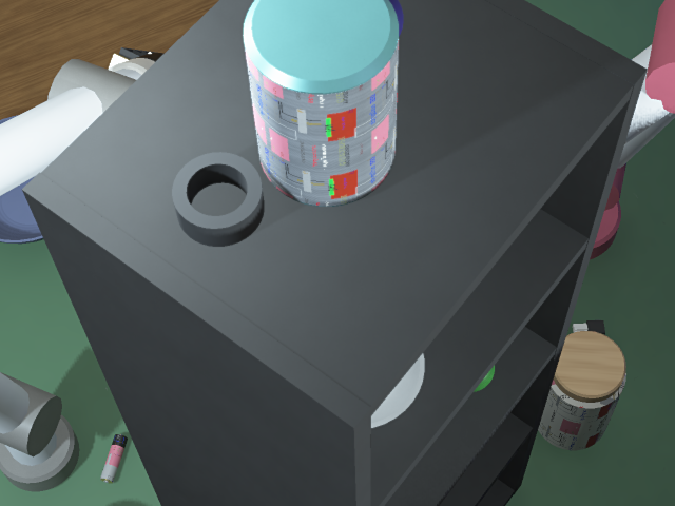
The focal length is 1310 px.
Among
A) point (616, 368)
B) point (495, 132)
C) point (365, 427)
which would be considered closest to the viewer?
point (365, 427)

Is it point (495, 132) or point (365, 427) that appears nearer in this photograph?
point (365, 427)

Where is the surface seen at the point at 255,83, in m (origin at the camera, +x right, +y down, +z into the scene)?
(-0.039, -0.081, 0.631)

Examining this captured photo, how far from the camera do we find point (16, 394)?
1.221 metres

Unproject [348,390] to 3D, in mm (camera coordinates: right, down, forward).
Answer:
(5, 68, 649)

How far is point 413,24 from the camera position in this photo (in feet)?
2.490

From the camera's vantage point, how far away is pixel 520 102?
731mm

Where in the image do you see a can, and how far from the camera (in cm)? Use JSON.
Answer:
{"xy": [324, 95], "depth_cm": 60.8}

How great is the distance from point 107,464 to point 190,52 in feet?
2.350

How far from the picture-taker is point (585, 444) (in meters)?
1.358

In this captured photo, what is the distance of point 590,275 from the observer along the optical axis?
1476mm

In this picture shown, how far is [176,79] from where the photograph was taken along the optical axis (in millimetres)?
744

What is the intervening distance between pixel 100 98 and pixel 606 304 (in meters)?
0.641

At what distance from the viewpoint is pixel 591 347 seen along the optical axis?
1.279 m

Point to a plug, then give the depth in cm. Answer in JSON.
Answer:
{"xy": [590, 326], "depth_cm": 143.2}

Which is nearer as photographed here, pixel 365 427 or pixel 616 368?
pixel 365 427

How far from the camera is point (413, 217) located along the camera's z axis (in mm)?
696

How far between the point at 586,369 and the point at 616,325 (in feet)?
0.632

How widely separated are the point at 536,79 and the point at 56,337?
0.853 meters

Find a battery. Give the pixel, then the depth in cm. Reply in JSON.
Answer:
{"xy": [114, 459], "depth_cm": 136.8}
